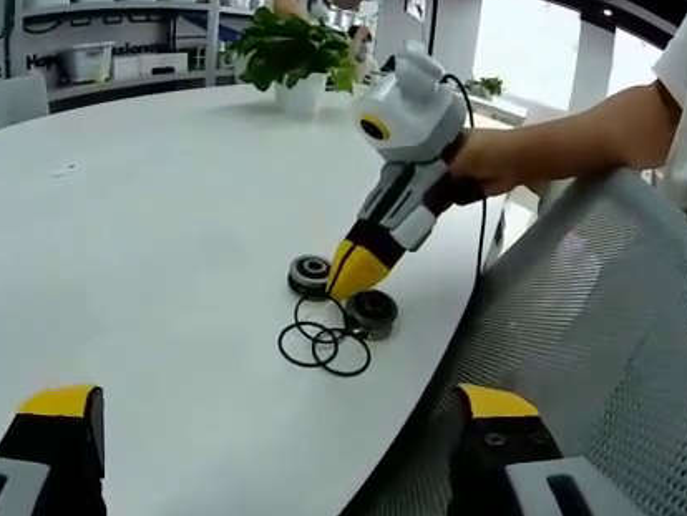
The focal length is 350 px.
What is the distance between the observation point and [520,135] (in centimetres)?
26.3

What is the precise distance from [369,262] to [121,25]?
2977mm

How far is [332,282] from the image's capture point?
0.28m

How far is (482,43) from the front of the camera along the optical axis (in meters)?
4.63

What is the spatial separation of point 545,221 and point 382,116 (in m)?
0.22

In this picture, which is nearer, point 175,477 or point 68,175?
point 175,477

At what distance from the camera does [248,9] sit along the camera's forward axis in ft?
7.59

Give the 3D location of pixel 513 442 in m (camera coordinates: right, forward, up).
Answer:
(0.047, 0.078, -0.050)

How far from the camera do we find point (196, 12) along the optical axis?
2.21m

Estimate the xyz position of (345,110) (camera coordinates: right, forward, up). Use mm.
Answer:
(18, 1083, 481)

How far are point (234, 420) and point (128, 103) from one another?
1.10 meters

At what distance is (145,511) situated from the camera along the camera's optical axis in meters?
0.13

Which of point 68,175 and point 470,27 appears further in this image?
point 470,27

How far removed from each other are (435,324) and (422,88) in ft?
0.63

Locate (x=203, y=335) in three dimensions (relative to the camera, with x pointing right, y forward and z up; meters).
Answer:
(-0.101, 0.240, -0.059)

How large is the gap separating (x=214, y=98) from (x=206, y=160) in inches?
24.99

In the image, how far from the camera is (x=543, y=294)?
0.27m

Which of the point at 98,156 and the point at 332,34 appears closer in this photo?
the point at 98,156

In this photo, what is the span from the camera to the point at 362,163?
0.63 metres

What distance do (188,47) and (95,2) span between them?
4.041ft

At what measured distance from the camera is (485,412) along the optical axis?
9.3 centimetres

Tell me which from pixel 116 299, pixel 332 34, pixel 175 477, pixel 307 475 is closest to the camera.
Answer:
pixel 175 477

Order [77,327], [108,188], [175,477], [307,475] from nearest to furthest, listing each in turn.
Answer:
1. [175,477]
2. [307,475]
3. [77,327]
4. [108,188]
